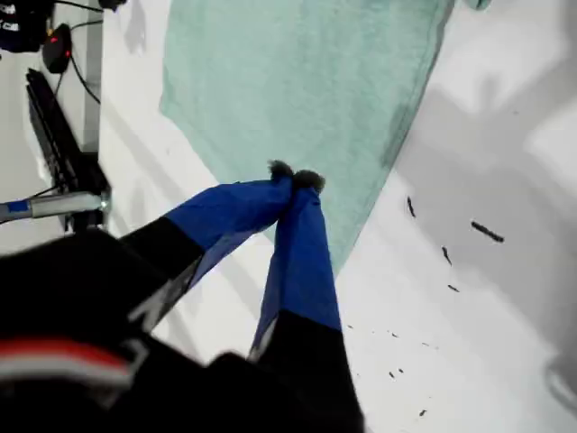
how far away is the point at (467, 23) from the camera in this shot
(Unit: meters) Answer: I'd say 0.20 meters.
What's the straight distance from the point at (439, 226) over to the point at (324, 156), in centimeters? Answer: It's about 8 centimeters.
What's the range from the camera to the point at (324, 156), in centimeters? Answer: Around 27 centimeters.
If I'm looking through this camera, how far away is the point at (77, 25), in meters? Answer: Roughly 0.60 meters.
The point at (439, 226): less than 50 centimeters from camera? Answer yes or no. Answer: Yes.
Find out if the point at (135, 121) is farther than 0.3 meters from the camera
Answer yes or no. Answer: Yes.
